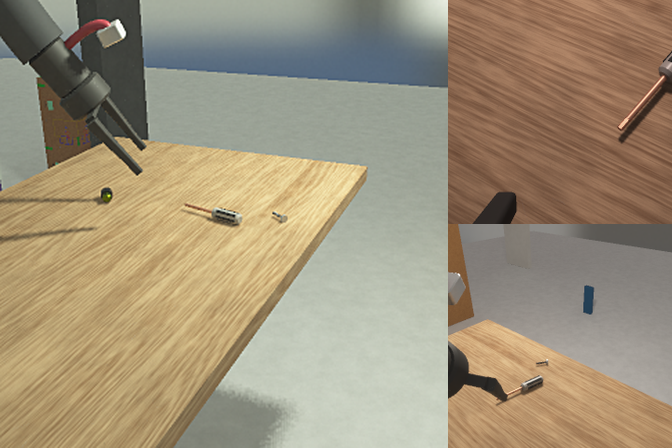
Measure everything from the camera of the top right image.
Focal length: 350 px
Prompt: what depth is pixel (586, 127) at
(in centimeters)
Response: Pixel (586, 127) sits about 28.2 cm away.

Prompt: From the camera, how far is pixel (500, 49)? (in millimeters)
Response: Estimated at 325 mm.

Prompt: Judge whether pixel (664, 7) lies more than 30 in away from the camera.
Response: no

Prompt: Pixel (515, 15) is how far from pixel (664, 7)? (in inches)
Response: 5.5 in or so.

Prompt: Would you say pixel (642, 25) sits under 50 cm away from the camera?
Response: yes

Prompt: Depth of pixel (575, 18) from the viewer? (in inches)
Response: Roughly 12.7 in.

